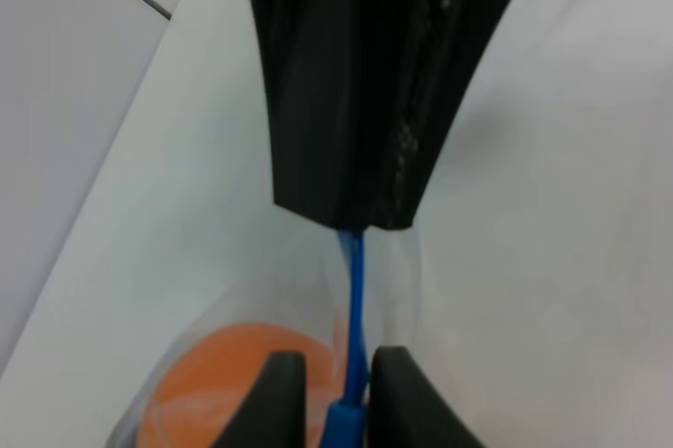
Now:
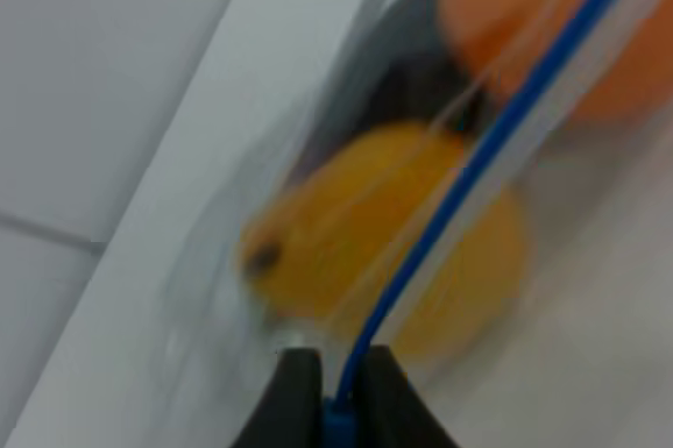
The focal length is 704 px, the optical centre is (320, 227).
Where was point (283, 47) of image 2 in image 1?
[80, 372]
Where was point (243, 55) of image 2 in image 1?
[45, 373]
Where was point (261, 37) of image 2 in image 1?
[61, 357]
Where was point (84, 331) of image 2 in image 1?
out of view
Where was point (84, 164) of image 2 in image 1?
out of view
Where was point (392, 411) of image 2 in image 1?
on the gripper
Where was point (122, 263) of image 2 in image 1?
out of view
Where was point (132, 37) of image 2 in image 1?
out of view
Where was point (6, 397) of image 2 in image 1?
out of view
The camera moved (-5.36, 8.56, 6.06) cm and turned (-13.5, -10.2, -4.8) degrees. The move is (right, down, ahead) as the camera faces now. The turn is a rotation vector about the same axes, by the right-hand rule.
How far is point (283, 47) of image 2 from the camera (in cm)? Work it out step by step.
Match in image 1: (80, 372)
Lens distortion: small
With the camera's turn undone = (80, 372) rotated by (13.5, 10.2, 4.8) degrees = (213, 187)
Parallax in y = 187 − 47 = 140 px
Pixels from centre = 187 − 227 = -40 px
Depth = (focal length × move down − pixels from centre × move ahead) ÷ parallax = (704 × 8.56 − (-40) × 6.06) ÷ 140 = (6026.24 − (-242.4)) ÷ 140 = 6268.64 ÷ 140 = 44.8 cm
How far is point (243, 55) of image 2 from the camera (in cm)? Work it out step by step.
Match in image 1: (45, 373)
Lens distortion: small
With the camera's turn undone = (45, 373) rotated by (13.5, 10.2, 4.8) degrees = (181, 185)
Parallax in y = 185 − 55 = 130 px
Pixels from centre = 185 − 227 = -42 px
Depth = (focal length × move down − pixels from centre × move ahead) ÷ parallax = (704 × 8.56 − (-42) × 6.06) ÷ 130 = (6026.24 − (-254.52)) ÷ 130 = 6280.76 ÷ 130 = 48.3 cm
